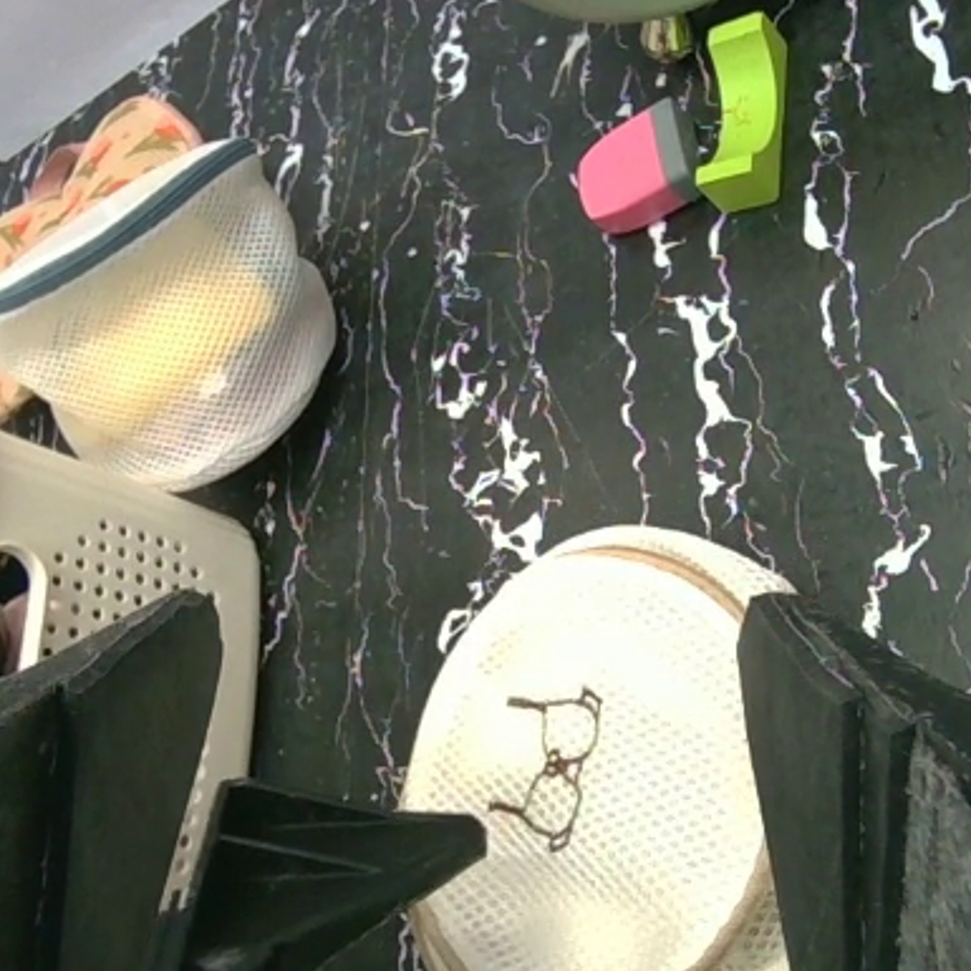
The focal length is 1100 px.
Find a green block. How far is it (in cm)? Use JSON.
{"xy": [737, 180], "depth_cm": 43.0}
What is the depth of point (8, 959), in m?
0.087
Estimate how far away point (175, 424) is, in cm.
53.7
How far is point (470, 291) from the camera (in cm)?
53.6
